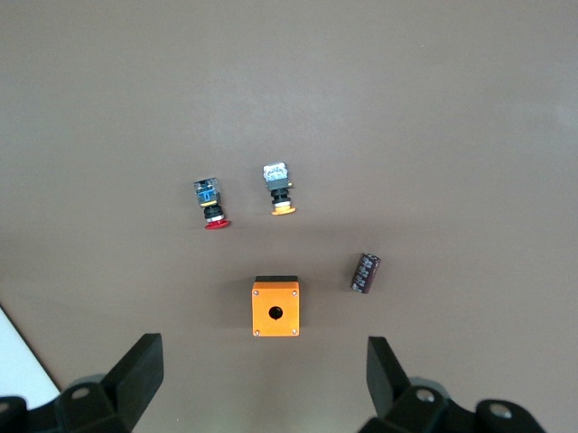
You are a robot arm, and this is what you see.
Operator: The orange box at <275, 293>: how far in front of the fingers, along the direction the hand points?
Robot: 36.6 centimeters
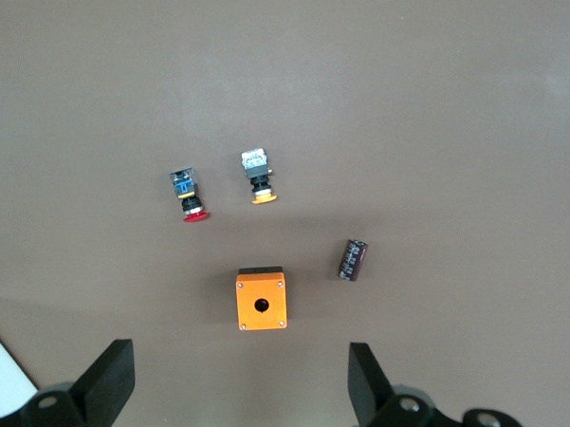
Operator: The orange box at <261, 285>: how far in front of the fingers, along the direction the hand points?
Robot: 37.4 centimeters
